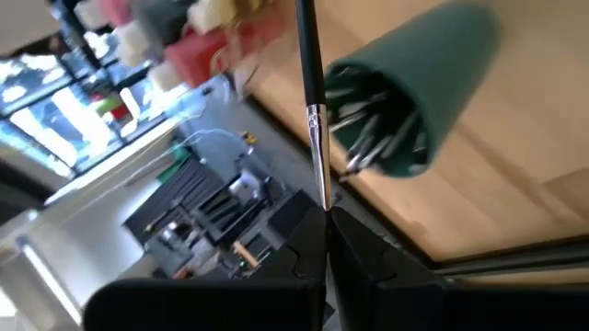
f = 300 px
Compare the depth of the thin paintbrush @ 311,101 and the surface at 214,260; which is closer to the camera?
Comparing the thin paintbrush @ 311,101 with the surface at 214,260, the nearer to the camera is the thin paintbrush @ 311,101.

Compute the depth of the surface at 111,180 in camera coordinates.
The distance from the camera to the surface at 111,180 is 4.55 meters.

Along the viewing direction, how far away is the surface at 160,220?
The camera is separated from the surface at 160,220 by 3.18 meters.

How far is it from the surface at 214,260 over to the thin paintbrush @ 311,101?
The straight-line distance between the surface at 214,260 and the thin paintbrush @ 311,101 is 3.28 meters.

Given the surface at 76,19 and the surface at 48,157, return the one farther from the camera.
Of the two, the surface at 76,19 and the surface at 48,157, the farther is the surface at 48,157.

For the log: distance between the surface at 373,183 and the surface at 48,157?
The surface at 373,183 and the surface at 48,157 sit about 4.76 meters from each other.

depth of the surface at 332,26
The surface at 332,26 is at a depth of 0.31 meters.

